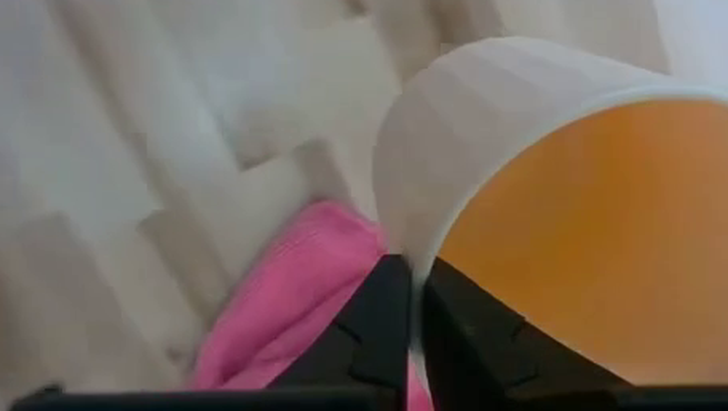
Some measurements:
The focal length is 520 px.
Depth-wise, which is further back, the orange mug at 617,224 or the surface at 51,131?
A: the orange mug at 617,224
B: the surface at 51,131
B
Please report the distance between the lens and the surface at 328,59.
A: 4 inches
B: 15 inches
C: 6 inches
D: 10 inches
D
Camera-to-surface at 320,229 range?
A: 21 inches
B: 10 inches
B
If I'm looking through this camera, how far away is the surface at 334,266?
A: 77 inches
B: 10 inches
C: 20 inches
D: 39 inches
B
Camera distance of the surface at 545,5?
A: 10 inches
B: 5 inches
A
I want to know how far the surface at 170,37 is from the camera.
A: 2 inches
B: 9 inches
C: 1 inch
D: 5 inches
B
